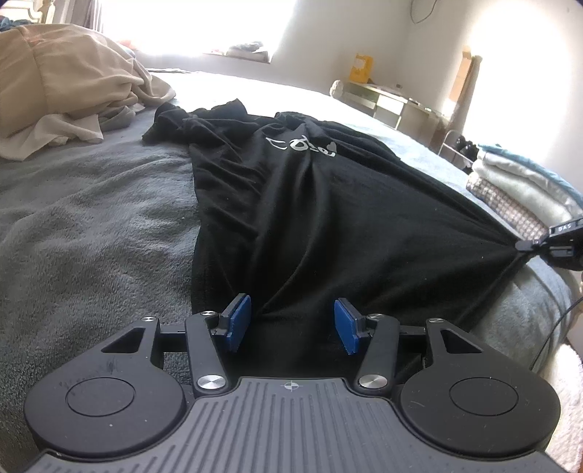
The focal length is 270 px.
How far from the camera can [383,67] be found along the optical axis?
210.4 cm

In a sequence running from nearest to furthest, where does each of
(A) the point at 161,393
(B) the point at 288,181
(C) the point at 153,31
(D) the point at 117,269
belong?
1. (A) the point at 161,393
2. (D) the point at 117,269
3. (B) the point at 288,181
4. (C) the point at 153,31

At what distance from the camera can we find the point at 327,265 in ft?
0.62

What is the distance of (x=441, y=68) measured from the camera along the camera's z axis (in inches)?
67.59

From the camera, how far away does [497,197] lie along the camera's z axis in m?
0.48

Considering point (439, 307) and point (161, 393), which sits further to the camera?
point (439, 307)

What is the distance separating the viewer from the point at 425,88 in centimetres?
190.2

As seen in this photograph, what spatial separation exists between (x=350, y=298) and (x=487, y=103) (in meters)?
2.14

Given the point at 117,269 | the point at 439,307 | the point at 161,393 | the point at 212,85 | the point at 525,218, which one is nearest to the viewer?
the point at 161,393

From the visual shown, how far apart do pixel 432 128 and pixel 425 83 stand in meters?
0.51

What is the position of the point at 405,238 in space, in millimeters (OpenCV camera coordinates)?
(109, -2, 248)

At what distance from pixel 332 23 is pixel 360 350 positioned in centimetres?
257.4

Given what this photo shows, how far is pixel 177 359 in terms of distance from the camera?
112mm

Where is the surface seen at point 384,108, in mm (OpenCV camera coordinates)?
(696, -1005, 1824)

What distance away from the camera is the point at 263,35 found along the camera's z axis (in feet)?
6.52

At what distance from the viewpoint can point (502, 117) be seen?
1339mm

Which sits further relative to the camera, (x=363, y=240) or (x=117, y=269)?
(x=363, y=240)

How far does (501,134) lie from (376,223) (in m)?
1.91

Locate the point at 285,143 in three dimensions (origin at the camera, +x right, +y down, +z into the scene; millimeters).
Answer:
(-11, -146, 391)

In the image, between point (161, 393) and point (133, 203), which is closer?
point (161, 393)

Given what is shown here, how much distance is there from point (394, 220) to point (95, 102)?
47.1cm

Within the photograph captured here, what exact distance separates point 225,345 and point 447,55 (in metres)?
2.59

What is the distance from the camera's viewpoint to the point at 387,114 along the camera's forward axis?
180.6 centimetres
